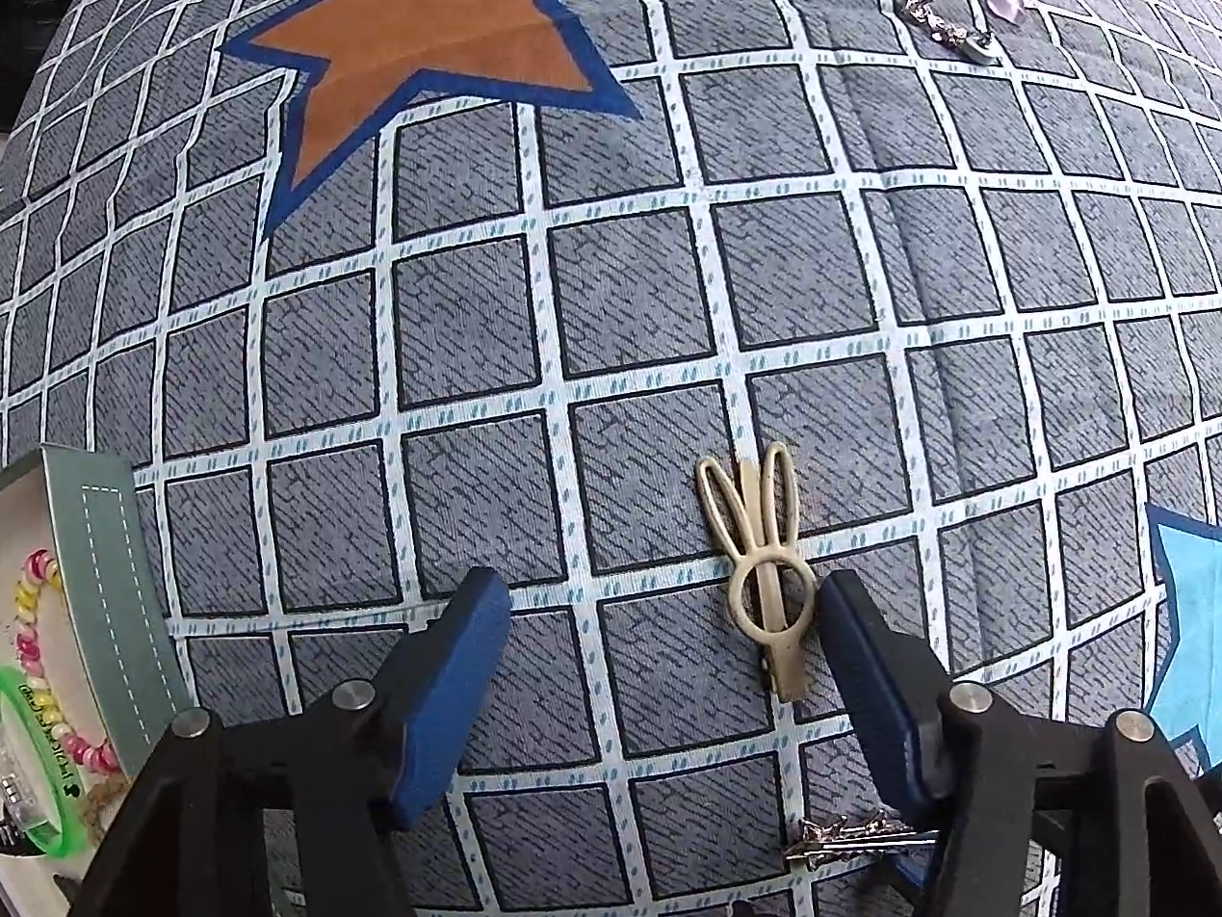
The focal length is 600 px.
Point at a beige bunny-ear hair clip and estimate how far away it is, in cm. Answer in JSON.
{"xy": [744, 521], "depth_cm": 12.8}
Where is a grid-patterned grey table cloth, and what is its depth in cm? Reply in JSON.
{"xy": [1033, 299], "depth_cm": 14.1}
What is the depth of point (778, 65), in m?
0.15
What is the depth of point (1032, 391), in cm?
13.5
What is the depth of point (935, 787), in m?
0.06
